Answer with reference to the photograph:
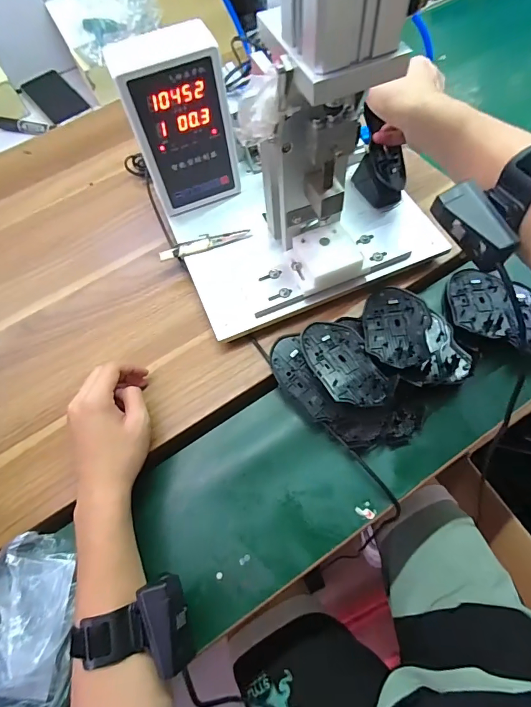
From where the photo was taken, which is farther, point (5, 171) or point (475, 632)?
point (5, 171)

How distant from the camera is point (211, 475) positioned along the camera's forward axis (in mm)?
418

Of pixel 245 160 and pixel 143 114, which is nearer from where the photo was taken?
pixel 143 114

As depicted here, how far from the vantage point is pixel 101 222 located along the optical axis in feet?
1.985

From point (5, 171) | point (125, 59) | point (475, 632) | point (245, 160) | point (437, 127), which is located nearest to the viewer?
point (437, 127)

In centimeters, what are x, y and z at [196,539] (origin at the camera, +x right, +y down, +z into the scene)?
(-7.1, 18.9, 39.6)

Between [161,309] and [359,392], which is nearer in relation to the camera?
[359,392]

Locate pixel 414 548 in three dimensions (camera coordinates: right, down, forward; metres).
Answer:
(0.207, 0.271, 0.542)

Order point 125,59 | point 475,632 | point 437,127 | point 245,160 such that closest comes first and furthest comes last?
point 437,127 → point 125,59 → point 475,632 → point 245,160

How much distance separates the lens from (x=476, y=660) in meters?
0.446

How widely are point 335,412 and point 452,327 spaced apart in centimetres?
17.4

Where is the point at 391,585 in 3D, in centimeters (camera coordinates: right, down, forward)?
(17.7, 32.7, 54.8)

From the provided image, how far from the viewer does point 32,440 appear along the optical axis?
1.387ft

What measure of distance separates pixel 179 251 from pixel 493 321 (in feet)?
1.272

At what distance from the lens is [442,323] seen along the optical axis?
17.98 inches

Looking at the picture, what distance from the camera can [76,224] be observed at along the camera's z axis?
0.599 m

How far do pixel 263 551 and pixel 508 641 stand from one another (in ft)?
1.035

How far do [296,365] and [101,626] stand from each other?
0.293 m

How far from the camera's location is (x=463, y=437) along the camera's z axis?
0.433m

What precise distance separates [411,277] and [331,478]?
264 mm

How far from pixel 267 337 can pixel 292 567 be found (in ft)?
0.801

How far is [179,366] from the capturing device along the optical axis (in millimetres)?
454

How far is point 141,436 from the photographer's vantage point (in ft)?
1.257
